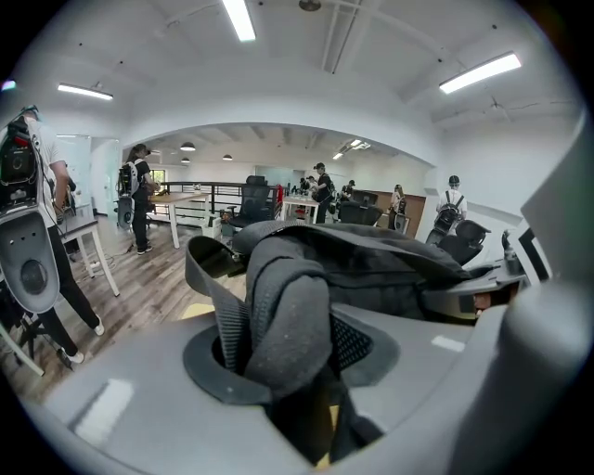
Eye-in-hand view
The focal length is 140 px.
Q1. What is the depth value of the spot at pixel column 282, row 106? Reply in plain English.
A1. Close to 201 cm.

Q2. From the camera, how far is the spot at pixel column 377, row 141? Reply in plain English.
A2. Roughly 219 cm.

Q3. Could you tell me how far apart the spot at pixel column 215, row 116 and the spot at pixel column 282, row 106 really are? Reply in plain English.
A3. They're about 131 cm apart.

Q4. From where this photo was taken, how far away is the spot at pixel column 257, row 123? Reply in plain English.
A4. I'd estimate 217 cm.

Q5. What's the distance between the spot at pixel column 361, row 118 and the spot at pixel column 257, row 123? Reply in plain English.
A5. It comes to 199 cm.

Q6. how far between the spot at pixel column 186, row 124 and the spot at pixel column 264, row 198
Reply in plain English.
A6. Looks like 245 cm.

